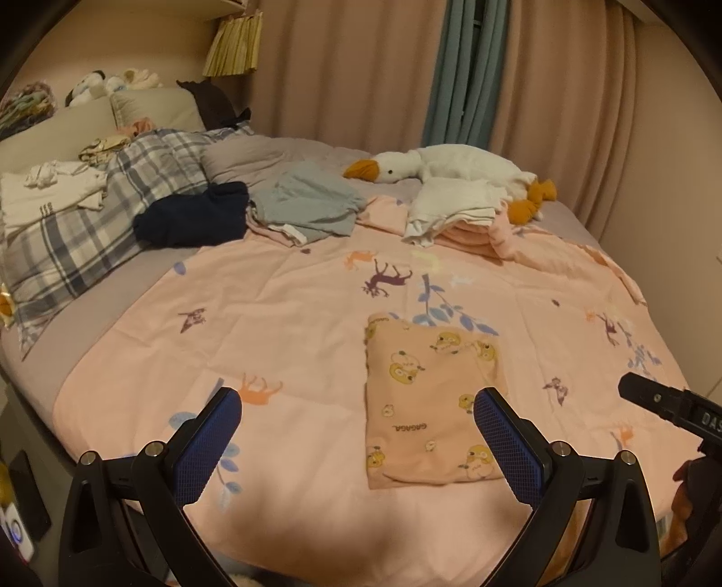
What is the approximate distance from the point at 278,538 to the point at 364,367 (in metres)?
0.239

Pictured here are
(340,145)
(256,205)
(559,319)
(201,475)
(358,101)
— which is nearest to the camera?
(201,475)

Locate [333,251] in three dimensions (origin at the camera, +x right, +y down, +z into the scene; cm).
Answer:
(-6.2, -13.0, 60.6)

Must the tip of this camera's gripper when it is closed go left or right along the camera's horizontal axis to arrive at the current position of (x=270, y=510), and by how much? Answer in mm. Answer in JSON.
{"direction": "left", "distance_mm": 86}

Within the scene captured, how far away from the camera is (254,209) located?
2.049 feet

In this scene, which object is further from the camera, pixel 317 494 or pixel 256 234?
pixel 256 234

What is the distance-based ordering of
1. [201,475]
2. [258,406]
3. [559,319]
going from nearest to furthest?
[201,475]
[258,406]
[559,319]

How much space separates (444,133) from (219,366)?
57.37 inches

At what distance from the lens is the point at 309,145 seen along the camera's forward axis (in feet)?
4.084

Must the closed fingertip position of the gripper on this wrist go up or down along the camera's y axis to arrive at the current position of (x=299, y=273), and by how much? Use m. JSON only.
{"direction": "up", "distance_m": 0.103}

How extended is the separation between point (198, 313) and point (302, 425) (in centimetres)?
26.1

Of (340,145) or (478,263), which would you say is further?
(340,145)

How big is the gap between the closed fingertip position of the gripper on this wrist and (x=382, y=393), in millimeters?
189

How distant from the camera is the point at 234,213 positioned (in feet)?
1.937

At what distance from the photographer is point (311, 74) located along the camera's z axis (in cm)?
111.2

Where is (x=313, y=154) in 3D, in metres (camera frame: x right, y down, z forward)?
(-0.229, -0.747, 1.175)

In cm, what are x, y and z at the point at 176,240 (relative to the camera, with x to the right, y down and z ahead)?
(-43.5, -16.3, 53.7)

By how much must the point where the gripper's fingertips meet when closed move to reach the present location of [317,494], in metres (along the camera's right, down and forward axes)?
(-0.043, 0.144, 0.096)

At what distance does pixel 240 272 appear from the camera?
0.502 metres

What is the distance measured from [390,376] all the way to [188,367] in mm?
264

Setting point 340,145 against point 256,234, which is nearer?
point 256,234

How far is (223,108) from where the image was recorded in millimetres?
1014

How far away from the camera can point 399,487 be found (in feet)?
0.788

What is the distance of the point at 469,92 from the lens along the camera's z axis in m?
1.028

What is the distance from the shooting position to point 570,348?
1.432ft

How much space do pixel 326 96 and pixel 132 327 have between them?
1.477m

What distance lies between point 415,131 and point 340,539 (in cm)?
158.6
